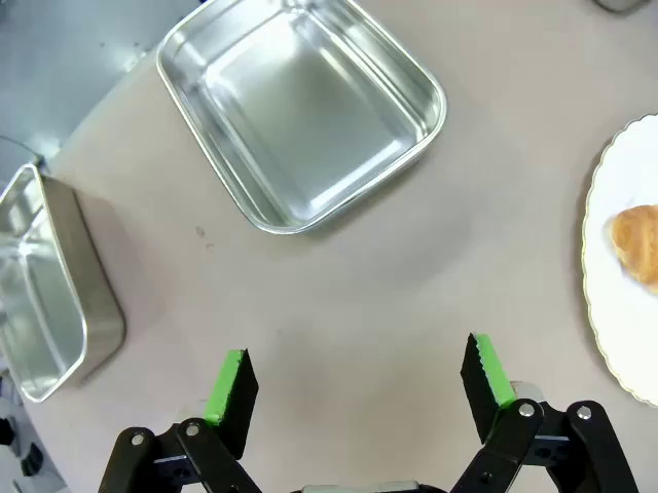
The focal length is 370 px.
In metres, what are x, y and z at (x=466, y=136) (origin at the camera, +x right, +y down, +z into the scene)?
(0.093, -0.079, 0.233)

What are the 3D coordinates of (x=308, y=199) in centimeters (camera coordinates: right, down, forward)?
(-1.3, -3.5, 24.9)

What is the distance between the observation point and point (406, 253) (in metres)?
0.234

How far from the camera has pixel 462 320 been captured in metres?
0.223

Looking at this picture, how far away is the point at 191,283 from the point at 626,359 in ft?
1.034

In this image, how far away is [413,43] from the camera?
245mm

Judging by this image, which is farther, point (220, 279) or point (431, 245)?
point (220, 279)

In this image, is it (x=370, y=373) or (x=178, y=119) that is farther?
(x=178, y=119)

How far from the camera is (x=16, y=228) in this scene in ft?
0.936

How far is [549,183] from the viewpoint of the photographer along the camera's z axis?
0.219m

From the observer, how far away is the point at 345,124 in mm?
247

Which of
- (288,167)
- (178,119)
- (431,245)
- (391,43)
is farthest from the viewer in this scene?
(178,119)

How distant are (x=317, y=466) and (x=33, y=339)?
0.287 metres

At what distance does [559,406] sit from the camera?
0.669ft

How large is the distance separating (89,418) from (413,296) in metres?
0.309

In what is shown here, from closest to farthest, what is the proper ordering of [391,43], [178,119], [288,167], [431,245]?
1. [391,43]
2. [431,245]
3. [288,167]
4. [178,119]

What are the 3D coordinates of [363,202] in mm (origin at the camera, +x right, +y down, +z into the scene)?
(23, -32, 243)

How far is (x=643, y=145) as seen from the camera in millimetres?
194

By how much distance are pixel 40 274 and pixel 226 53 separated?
0.278 meters

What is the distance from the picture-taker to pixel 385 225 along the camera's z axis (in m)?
0.238

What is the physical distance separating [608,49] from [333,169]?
0.258 m

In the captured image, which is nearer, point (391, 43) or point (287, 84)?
point (391, 43)

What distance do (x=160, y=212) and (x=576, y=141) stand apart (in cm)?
31.7
